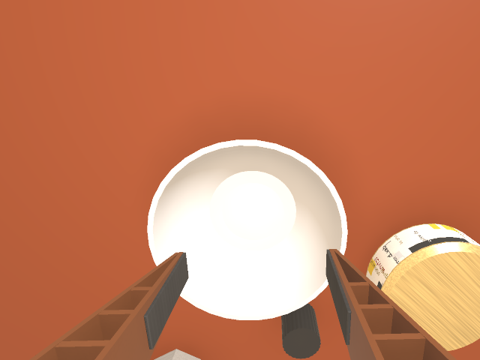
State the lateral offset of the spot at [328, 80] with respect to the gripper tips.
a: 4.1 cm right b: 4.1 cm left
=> a
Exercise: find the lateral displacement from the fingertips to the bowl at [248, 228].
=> 1.1 cm left
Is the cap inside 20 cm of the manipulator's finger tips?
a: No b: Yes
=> b
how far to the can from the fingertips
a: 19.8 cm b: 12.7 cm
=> b
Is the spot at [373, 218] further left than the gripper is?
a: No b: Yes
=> a
